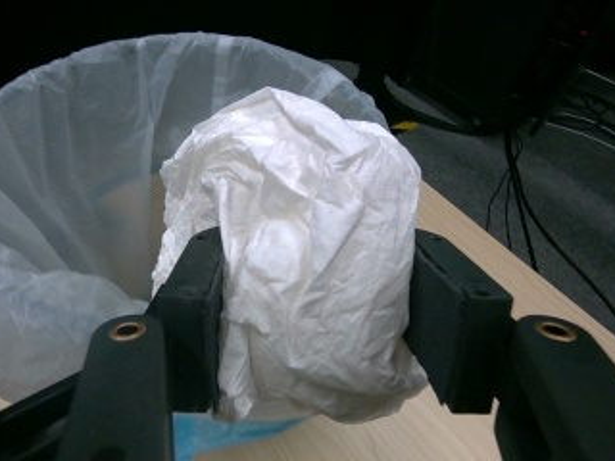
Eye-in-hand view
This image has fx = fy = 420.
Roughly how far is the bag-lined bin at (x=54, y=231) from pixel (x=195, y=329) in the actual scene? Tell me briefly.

About 9.5 inches.

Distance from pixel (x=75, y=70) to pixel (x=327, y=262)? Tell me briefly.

Roughly 10.0 inches.

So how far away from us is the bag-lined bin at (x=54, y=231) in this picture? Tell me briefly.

Depth: 10.3 inches.

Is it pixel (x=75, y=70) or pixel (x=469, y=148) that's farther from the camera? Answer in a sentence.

I think pixel (x=469, y=148).

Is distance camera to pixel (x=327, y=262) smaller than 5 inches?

Yep

